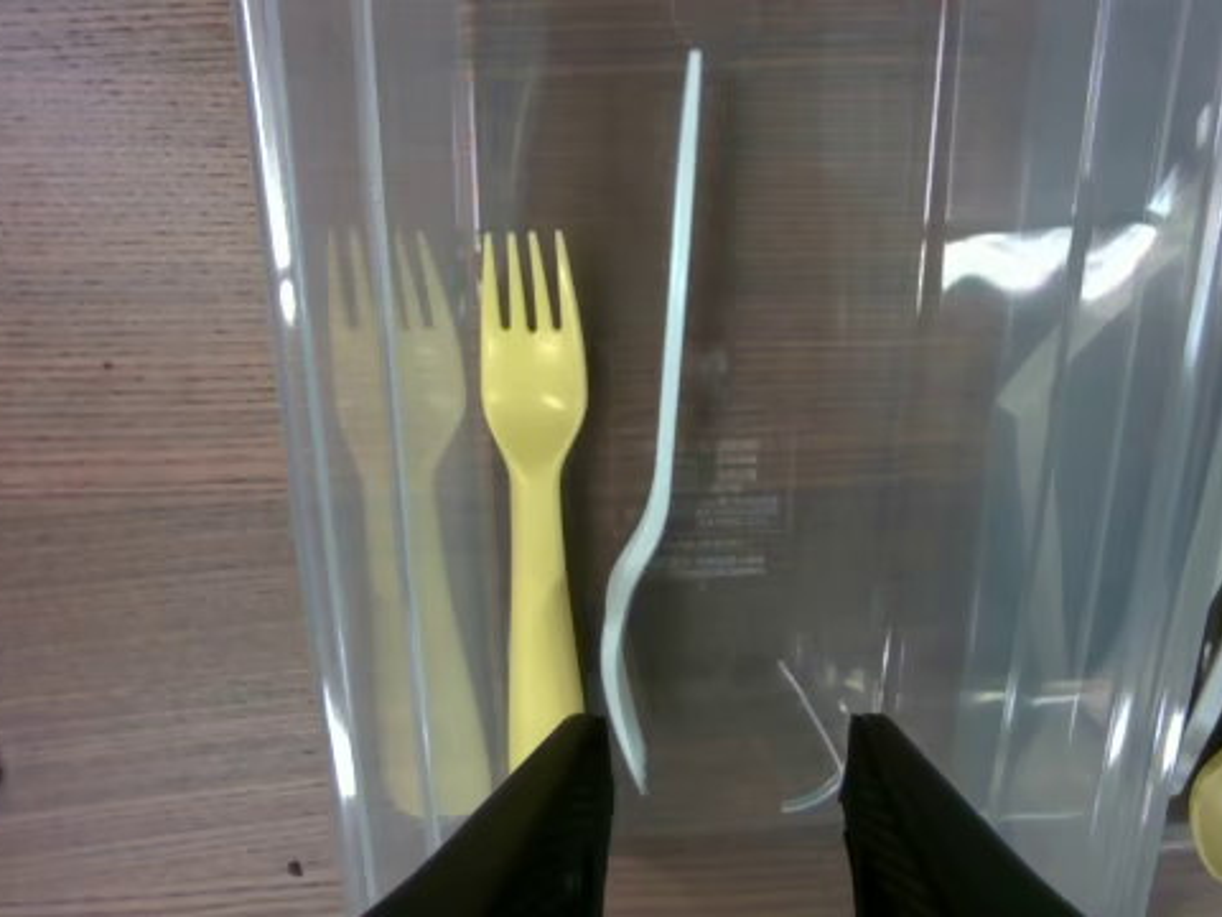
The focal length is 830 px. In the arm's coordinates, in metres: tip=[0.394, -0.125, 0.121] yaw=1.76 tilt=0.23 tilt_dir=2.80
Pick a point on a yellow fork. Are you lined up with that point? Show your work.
Yellow fork: at (525, 485)
Going straight down, the gripper lands at: (675, 464)
Gap right in the image ~ -0.037 m
Gap up in the image ~ -0.001 m
Image right, in the arm's axes = (cos(yaw), sin(yaw)) = (cos(1.76), sin(1.76)) = (-0.188, 0.982)
Image up, in the arm's axes = (-sin(yaw), cos(yaw)) = (-0.982, -0.188)
Move = gap right * image right + gap up * image up = -0.037 * (-0.188, 0.982) + (-0.001) * (-0.982, -0.188) = (0.008, -0.036) m
New position = tip + move = (0.394, -0.125) + (0.008, -0.036) = (0.402, -0.161) m
Length of the move = sqrt(0.008**2 + (-0.036)**2) = 0.037 m
Lined up (within 0.02 m)? 0.037 >= 0.02, so no
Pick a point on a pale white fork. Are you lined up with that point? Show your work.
Pale white fork: at (660, 436)
Going straight down, the gripper lands at: (675, 464)
Gap right in the image ~ -0.004 m
Gap up in the image ~ 0.008 m
Image right, in the arm's axes = (cos(yaw), sin(yaw)) = (cos(1.76), sin(1.76)) = (-0.188, 0.982)
Image up, in the arm's axes = (-sin(yaw), cos(yaw)) = (-0.982, -0.188)
Move = gap right * image right + gap up * image up = -0.004 * (-0.188, 0.982) + 0.008 * (-0.982, -0.188) = (-0.007, -0.005) m
New position = tip + move = (0.394, -0.125) + (-0.007, -0.005) = (0.387, -0.130) m
Length of the move = sqrt((-0.007)**2 + (-0.005)**2) = 0.009 m
Lined up (within 0.02 m)? 0.009 < 0.02, so yes
